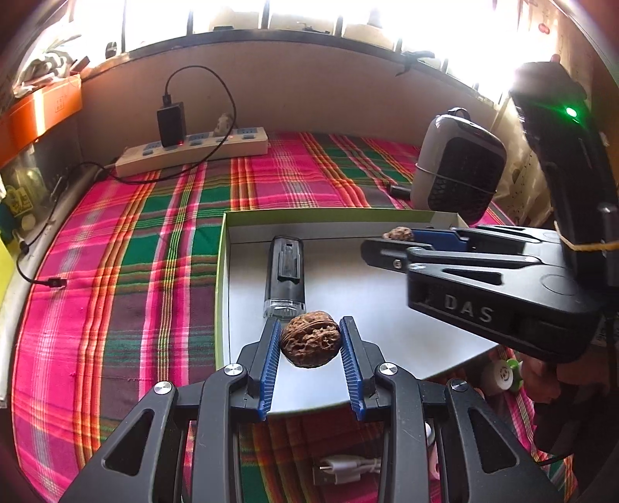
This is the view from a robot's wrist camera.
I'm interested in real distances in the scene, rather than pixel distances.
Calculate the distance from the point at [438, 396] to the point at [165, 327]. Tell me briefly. roughly 16.7 cm
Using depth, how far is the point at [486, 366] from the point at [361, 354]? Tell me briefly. Around 15.1 cm, point to point.
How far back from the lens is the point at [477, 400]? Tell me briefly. Maybe 5.3 cm.
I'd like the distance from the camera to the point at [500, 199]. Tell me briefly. Around 54.9 cm.
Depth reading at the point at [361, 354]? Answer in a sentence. It's roughly 8.5 cm from the lens.
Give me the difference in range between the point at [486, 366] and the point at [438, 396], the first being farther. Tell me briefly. 8.1 cm, approximately.
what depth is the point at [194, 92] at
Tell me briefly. Estimated at 31.0 cm.
